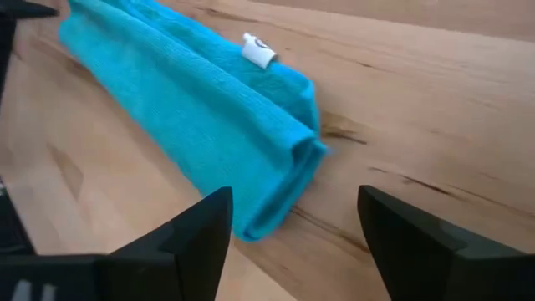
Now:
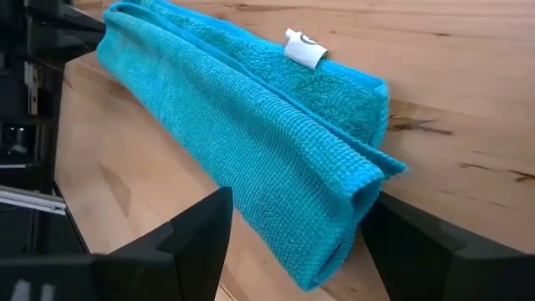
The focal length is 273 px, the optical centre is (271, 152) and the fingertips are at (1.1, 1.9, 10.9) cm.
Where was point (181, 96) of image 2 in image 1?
[145, 77]
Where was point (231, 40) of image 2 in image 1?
[197, 37]
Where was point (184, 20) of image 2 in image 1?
[153, 12]
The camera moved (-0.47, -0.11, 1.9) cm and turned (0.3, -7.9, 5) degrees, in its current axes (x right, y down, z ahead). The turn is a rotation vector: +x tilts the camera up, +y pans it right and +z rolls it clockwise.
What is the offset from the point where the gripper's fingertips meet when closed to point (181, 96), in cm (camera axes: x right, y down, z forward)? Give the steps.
Same point in image 1: (145, 77)
Lens distortion: small
Without the rotation = (145, 77) rotated by (-0.3, 7.9, -5) degrees = (183, 92)
Disparity in y = 92 − 96 = -4 px, too small to triangulate
Depth ≈ 16.5 cm
Right of the camera = (x − centre x) × depth / focal length = (181 − 271) × 16.5 / 273 = -5.4 cm
Down from the camera = (y − centre y) × depth / focal length = (96 − 152) × 16.5 / 273 = -3.4 cm
From the fingertips = (right, down, depth) − fingertips = (-5.4, -3.4, 16.5) − (1.1, 1.9, 10.9) = (-6.5, -5.3, 5.6) cm
Would the fingertips close on that exact spot? no
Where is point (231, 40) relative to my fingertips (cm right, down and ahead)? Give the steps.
Same point in image 1: (197, 37)
Lens distortion: small
Without the rotation = (197, 37) rotated by (-0.3, 7.9, -5) degrees = (227, 47)
Disparity in y = 47 − 40 = 7 px, too small to triangulate
Depth ≈ 15.2 cm
Right of the camera = (x − centre x) × depth / focal length = (231 − 271) × 15.2 / 273 = -2.2 cm
Down from the camera = (y − centre y) × depth / focal length = (40 − 152) × 15.2 / 273 = -6.2 cm
From the fingertips = (right, down, depth) − fingertips = (-2.2, -6.2, 15.2) − (1.1, 1.9, 10.9) = (-3.3, -8.1, 4.3) cm
Would the fingertips close on that exact spot? no
